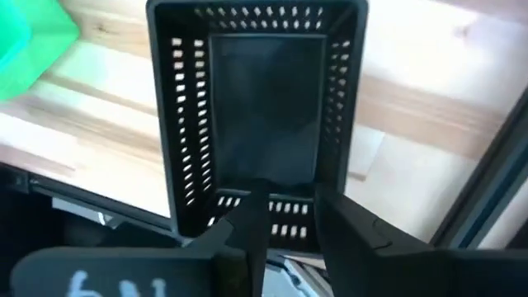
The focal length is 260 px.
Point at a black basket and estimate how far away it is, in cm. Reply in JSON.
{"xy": [257, 58], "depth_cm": 18.8}
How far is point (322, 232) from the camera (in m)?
0.090
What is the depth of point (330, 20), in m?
0.152
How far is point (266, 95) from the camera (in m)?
0.195
